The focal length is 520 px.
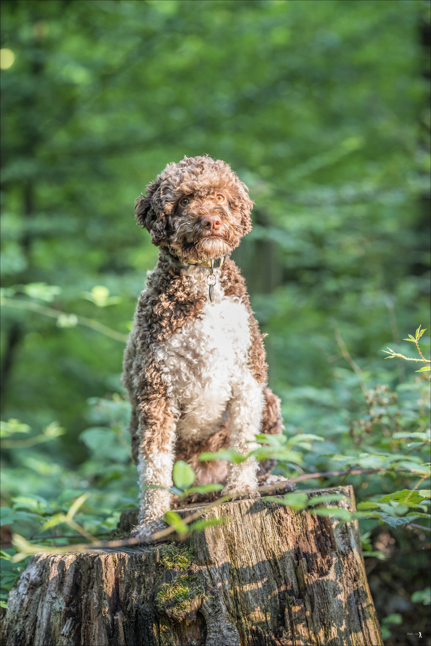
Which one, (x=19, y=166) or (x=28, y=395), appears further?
(x=28, y=395)

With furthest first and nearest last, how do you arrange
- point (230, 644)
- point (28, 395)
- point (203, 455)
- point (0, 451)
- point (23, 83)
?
point (28, 395)
point (0, 451)
point (23, 83)
point (230, 644)
point (203, 455)

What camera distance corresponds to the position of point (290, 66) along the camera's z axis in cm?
885

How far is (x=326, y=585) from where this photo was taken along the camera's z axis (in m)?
2.55

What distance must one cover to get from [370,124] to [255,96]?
4.34 meters

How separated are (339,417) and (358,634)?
2081 mm

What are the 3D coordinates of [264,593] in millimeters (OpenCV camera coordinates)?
(239, 1322, 2521)

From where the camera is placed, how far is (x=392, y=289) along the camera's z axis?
1106 centimetres

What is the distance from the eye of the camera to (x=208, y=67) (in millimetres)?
10266

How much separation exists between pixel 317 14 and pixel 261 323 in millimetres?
6898

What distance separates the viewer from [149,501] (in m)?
2.90

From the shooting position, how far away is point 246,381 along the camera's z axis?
9.85 ft

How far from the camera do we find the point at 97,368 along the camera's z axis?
10.6 metres

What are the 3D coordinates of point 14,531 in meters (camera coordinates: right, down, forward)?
(-2.03, 2.10, 5.19)

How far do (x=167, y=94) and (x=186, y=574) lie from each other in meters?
9.56

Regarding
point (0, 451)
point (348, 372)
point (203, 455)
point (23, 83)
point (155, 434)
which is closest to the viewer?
point (203, 455)

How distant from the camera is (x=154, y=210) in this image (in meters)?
2.84

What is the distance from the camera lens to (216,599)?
2.47m

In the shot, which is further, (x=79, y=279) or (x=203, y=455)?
(x=79, y=279)

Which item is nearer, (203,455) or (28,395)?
(203,455)

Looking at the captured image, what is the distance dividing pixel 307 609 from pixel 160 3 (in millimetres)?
8344

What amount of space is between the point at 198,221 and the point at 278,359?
797 centimetres

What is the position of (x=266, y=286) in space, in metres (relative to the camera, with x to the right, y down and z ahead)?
(0.99, -0.71, 9.99)
